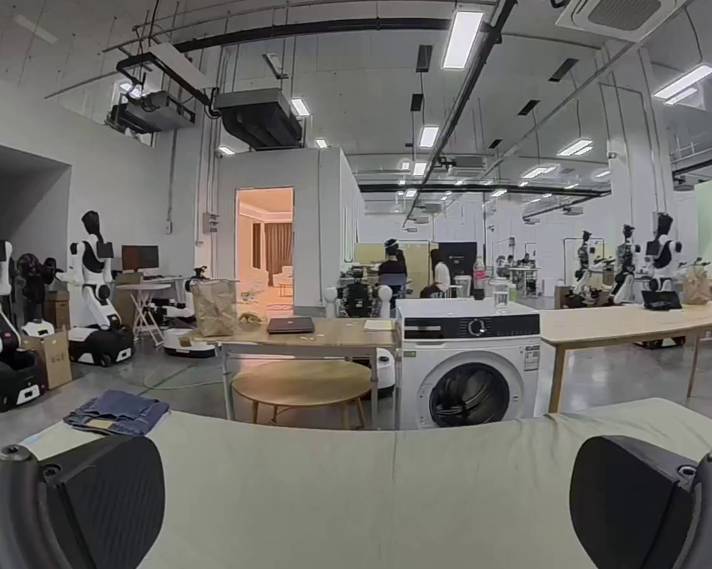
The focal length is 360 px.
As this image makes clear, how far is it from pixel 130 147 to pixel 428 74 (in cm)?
614.7

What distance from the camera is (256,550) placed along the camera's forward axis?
0.51 meters

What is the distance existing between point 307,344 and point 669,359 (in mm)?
3670

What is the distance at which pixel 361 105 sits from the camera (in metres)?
8.36

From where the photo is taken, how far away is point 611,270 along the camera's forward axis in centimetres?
532.4

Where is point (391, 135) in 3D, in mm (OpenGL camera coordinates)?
(880, 3710, -8523)

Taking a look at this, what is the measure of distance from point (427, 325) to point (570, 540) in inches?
38.36

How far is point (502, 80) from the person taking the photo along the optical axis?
688.1cm

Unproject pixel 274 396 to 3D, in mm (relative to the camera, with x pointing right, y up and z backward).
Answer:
(-379, -526, -1628)

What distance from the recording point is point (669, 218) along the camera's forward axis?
3140 millimetres

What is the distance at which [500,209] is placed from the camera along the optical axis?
7766mm

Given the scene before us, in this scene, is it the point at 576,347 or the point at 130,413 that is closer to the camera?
the point at 130,413

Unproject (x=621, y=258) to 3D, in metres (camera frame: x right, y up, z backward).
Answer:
(3.949, 0.335, -4.465)

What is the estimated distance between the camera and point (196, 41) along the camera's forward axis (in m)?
3.37

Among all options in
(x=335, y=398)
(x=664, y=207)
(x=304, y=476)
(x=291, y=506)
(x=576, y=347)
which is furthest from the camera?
(x=664, y=207)

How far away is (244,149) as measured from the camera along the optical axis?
6399 mm

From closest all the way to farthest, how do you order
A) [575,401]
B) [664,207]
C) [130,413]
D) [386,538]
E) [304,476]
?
[386,538] < [304,476] < [130,413] < [575,401] < [664,207]

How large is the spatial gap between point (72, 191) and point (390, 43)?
233.63 inches

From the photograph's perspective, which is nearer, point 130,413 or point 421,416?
point 130,413

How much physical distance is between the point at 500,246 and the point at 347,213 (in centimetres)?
365.4

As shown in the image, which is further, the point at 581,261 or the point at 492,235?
the point at 492,235

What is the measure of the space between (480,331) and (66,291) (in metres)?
4.88

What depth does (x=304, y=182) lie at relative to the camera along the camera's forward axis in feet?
20.43
